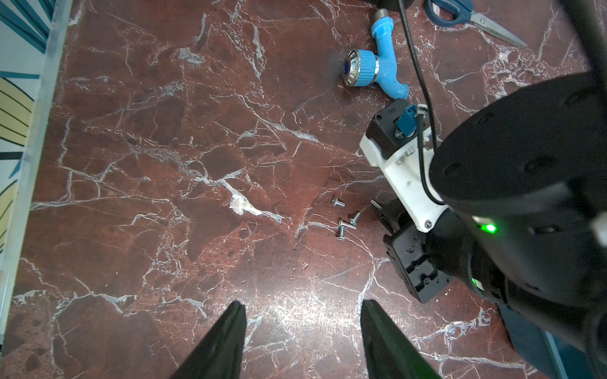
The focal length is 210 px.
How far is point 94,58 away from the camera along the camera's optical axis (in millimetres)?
250

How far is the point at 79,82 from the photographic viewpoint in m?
0.25

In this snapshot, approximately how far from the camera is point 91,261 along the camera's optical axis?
0.23 m

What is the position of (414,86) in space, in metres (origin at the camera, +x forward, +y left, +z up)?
(0.296, -0.155, 0.135)

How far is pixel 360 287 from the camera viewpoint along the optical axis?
0.878 feet

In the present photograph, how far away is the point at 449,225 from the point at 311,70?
0.760 feet

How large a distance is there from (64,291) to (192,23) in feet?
1.06

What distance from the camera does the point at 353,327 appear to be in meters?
0.26

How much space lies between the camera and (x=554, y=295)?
0.274 ft

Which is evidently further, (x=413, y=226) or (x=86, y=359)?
(x=86, y=359)

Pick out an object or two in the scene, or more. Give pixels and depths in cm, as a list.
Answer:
- blue pipe fitting [384,62]: 26.4 cm

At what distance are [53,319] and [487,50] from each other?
2.078ft

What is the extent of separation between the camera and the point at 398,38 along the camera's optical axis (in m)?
0.30

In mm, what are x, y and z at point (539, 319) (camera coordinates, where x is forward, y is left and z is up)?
(107, -120, -61)

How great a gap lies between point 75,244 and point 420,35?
19.60 inches

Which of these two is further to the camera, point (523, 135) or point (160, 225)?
point (160, 225)

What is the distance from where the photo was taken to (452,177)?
0.09 metres
